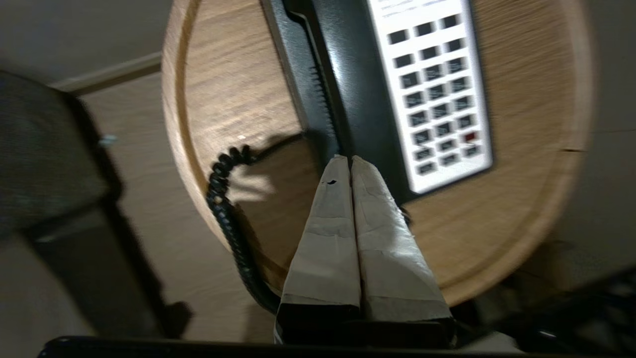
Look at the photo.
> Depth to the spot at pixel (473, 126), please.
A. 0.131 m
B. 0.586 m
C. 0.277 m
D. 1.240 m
C.
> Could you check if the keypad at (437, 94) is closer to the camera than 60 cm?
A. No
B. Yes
B.
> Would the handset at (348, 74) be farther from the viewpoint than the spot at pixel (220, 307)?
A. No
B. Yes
A.
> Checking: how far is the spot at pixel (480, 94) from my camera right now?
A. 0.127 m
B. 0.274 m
B.
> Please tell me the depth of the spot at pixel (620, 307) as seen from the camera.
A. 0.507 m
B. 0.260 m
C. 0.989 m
A.
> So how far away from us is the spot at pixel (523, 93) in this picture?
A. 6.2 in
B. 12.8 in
B.
